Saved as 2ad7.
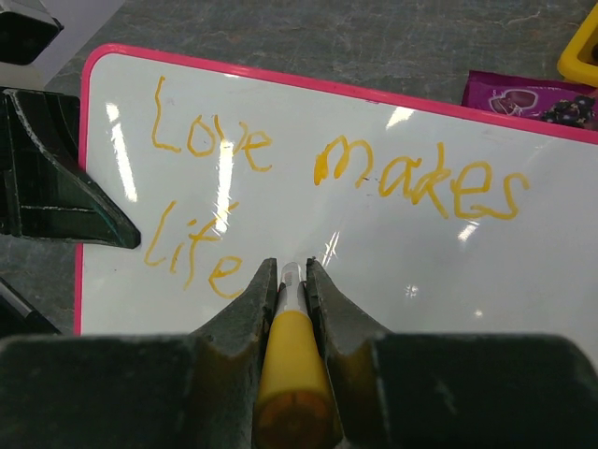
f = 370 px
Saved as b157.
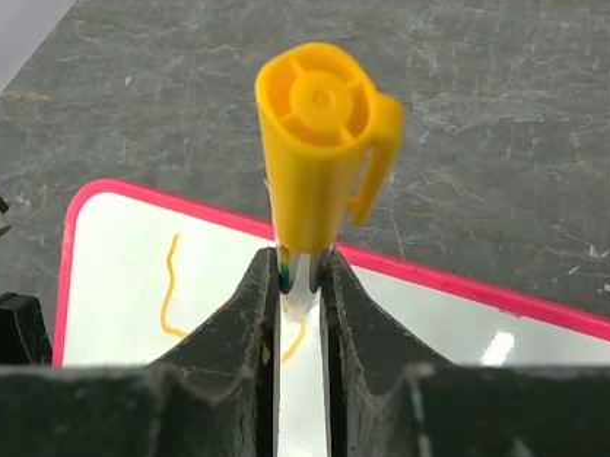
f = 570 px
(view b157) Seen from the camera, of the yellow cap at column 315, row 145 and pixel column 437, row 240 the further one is pixel column 437, row 240.
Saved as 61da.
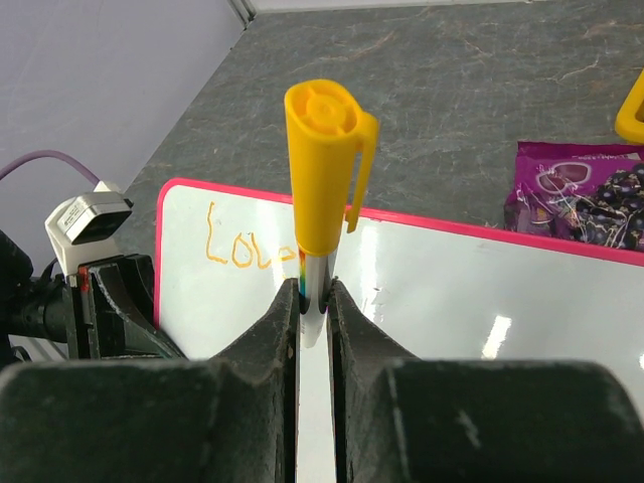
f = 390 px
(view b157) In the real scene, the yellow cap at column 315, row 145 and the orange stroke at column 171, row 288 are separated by 7 in, point to point.
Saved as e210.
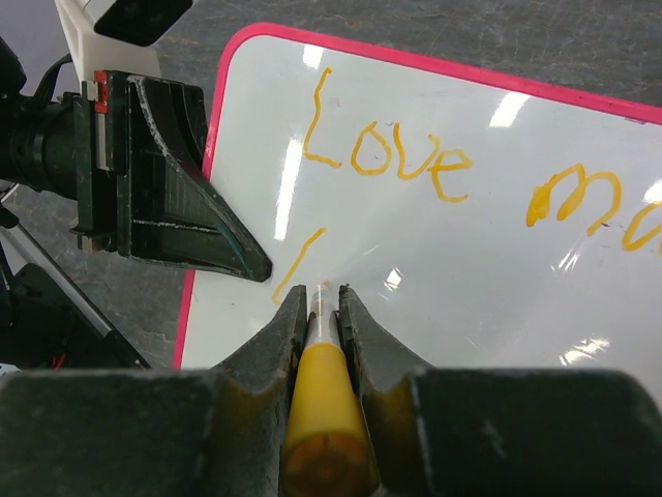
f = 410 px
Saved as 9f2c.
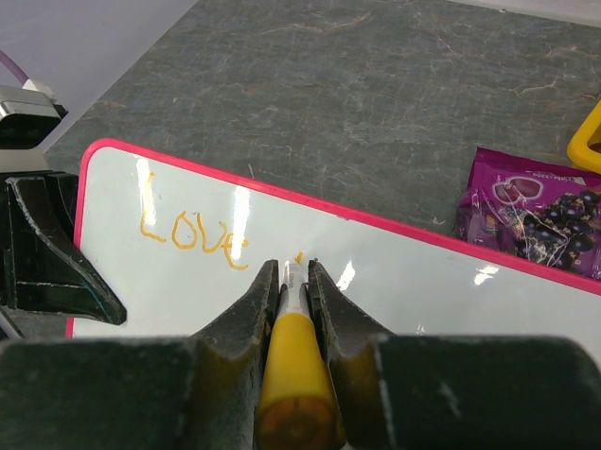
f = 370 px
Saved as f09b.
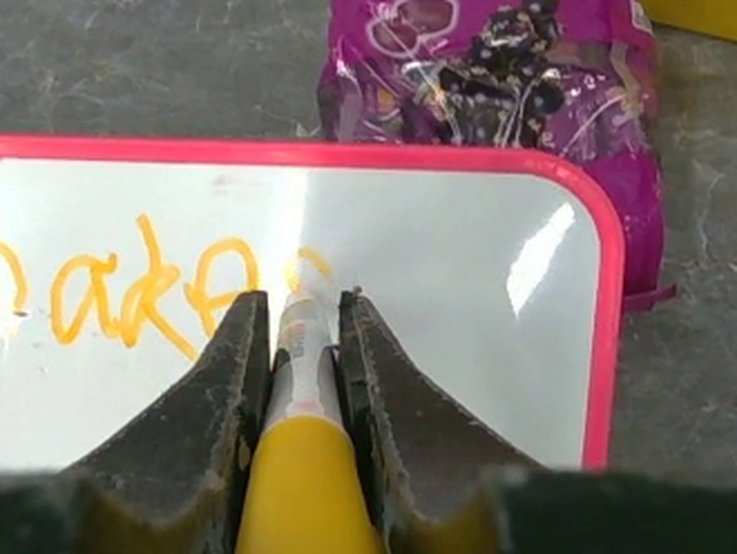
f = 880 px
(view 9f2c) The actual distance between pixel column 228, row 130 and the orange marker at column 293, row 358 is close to 19 in.
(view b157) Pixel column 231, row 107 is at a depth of 20 in.
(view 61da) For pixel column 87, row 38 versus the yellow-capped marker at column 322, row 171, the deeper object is pixel column 87, row 38.
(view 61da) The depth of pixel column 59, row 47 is 24 in.
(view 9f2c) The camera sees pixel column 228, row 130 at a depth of 21 in.
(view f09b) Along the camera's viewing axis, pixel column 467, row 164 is 8 in out.
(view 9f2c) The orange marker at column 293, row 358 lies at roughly 3 in from the camera.
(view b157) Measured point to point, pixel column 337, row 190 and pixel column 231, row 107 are 17 in apart.
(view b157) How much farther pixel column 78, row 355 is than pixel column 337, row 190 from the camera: 8 in.
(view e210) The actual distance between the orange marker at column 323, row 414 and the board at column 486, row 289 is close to 6 in.
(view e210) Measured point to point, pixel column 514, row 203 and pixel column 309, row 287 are 4 in apart.
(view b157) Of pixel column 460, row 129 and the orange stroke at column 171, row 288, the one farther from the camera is pixel column 460, row 129.
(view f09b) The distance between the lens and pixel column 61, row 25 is 18 in.
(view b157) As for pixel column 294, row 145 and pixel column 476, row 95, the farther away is pixel column 476, row 95.
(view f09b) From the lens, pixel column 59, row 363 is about 9 in away.
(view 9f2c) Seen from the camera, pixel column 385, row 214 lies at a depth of 16 in.
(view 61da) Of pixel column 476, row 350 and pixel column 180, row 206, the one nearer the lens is pixel column 476, row 350.
